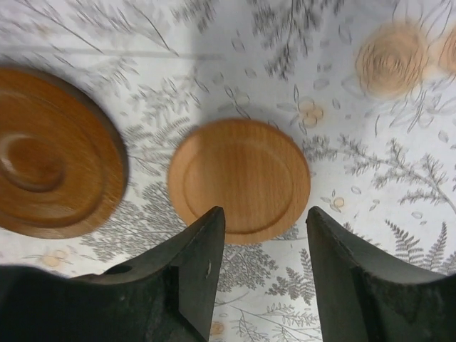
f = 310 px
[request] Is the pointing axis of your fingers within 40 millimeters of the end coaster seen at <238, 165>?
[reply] yes
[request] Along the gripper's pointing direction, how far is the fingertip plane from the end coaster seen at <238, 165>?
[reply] 4.5 centimeters
